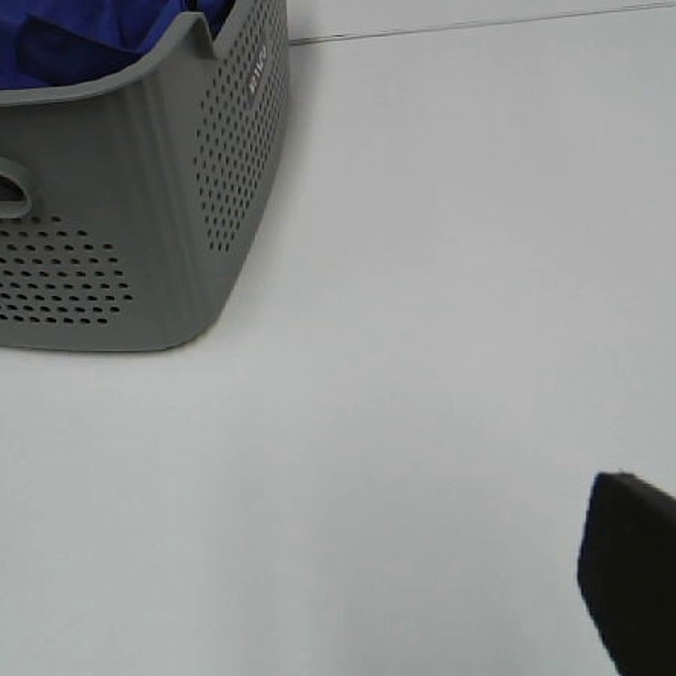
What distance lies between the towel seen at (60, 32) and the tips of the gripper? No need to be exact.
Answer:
45 centimeters.
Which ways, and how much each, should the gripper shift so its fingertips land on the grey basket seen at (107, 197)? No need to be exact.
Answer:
8 centimeters to the left, then 1 centimeter up, then 26 centimeters forward.
